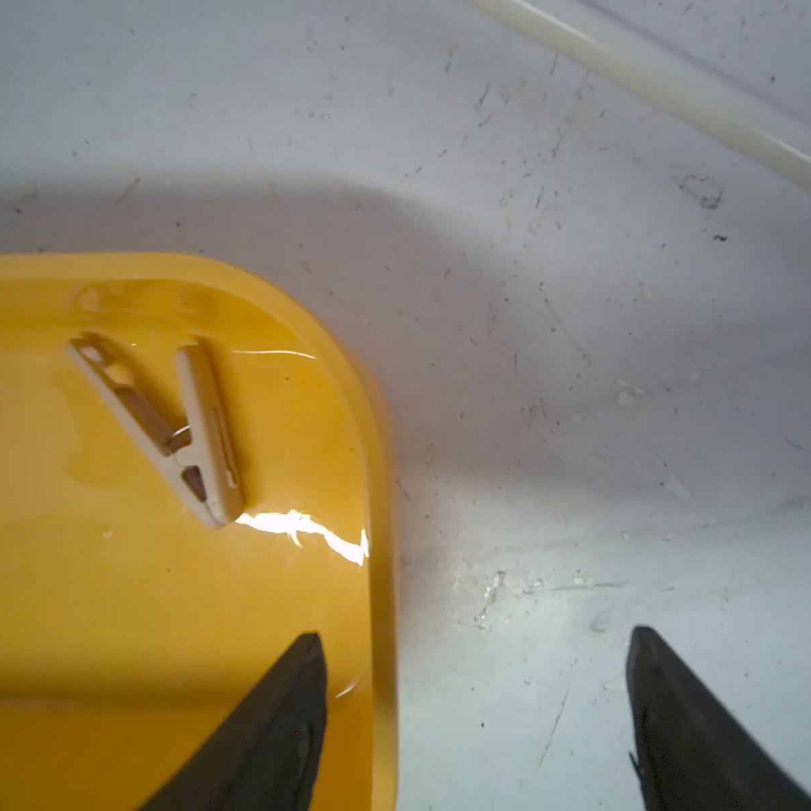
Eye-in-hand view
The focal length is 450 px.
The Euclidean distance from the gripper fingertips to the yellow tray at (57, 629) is 181 mm.
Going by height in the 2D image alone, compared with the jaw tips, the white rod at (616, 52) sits higher.
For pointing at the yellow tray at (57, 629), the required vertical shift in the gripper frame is down.
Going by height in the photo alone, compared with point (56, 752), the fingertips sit higher.
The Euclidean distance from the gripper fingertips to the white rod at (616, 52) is 176 mm.
